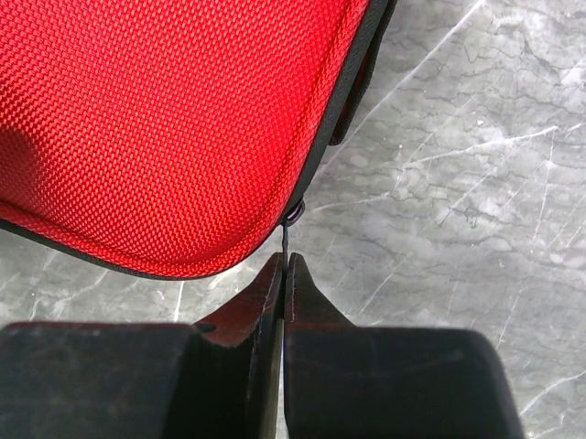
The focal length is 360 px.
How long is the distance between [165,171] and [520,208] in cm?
20.8

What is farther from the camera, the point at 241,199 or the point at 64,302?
the point at 64,302

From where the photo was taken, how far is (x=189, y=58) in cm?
10.2

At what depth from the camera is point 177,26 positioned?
100 mm

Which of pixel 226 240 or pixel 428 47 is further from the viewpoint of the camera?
pixel 428 47

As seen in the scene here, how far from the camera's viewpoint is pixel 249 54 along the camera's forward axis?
10.4 cm

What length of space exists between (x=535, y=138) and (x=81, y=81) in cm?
22.9

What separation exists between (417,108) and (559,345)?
0.186 m

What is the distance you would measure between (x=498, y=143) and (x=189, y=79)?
0.600 feet

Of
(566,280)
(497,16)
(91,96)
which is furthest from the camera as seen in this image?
(566,280)

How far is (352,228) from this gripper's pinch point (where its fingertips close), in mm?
76

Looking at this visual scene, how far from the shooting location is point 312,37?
0.347 ft

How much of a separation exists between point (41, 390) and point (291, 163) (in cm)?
9.0

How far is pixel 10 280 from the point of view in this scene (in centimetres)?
21.0

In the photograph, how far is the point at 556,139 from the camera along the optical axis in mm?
211

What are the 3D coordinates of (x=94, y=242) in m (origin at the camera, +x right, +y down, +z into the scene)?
(-0.063, 0.008, 0.110)

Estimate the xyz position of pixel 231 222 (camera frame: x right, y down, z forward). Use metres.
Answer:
(-0.022, 0.002, 0.113)

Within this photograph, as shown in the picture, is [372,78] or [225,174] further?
[372,78]

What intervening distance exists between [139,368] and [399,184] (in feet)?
0.646

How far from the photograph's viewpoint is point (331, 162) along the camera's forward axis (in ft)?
0.678

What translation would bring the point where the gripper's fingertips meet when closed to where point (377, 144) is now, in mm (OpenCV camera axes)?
(50, -60, 57)

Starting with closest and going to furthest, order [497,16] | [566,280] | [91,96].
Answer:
[91,96] < [497,16] < [566,280]

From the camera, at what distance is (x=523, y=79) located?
20.3cm

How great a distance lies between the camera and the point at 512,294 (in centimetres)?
22.9

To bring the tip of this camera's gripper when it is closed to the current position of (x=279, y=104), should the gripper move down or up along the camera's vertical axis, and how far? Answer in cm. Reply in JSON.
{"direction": "up", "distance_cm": 5.3}

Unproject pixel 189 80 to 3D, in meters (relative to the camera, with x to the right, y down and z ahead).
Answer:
(-0.032, -0.040, 0.103)

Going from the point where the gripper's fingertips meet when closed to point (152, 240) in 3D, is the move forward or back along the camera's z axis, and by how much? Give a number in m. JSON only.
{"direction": "back", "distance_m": 0.039}
